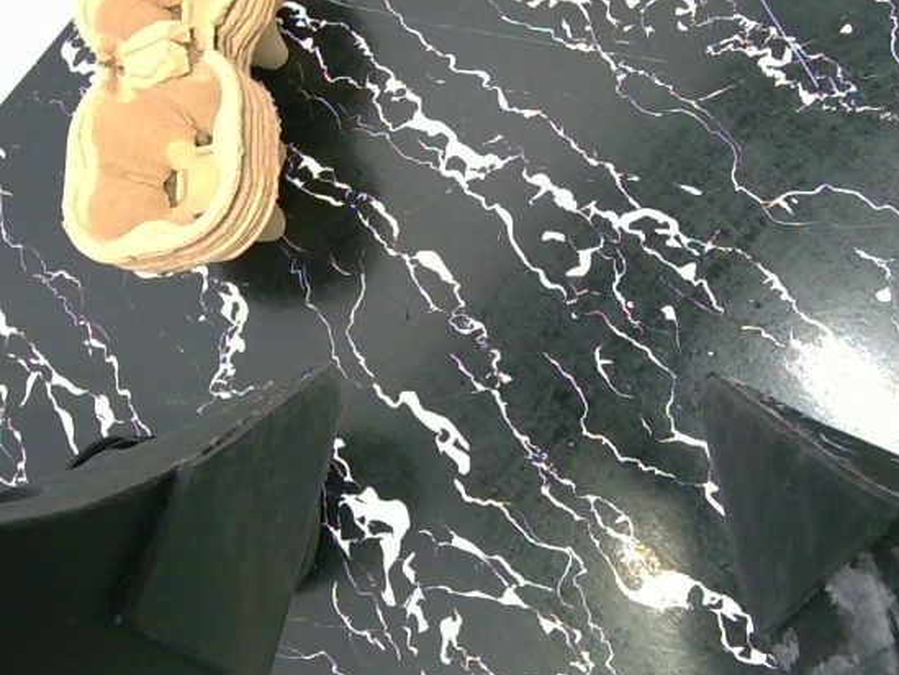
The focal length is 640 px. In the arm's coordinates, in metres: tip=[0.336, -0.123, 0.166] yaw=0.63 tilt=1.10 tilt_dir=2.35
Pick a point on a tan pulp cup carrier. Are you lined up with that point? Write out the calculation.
Tan pulp cup carrier: at (176, 151)
Where the gripper would land if lowered vertically: (616, 417)
Gap right in the picture ≈ -0.240 m
Gap up in the picture ≈ 0.146 m
Picture right, in the arm's axes = (cos(yaw), sin(yaw)) = (cos(0.63), sin(0.63)) = (0.808, 0.589)
Picture up, in the arm's axes = (-sin(yaw), cos(yaw)) = (-0.589, 0.808)
Move = gap right * picture right + gap up * picture up = -0.240 * (0.808, 0.589) + 0.146 * (-0.589, 0.808) = (-0.280, -0.023) m
Target = tip + move = (0.336, -0.123) + (-0.280, -0.023) = (0.056, -0.146) m
Length of the move = sqrt((-0.280)^2 + (-0.023)^2) = 0.281 m
Lined up (within 0.02 m)? 0.281 >= 0.02, so no
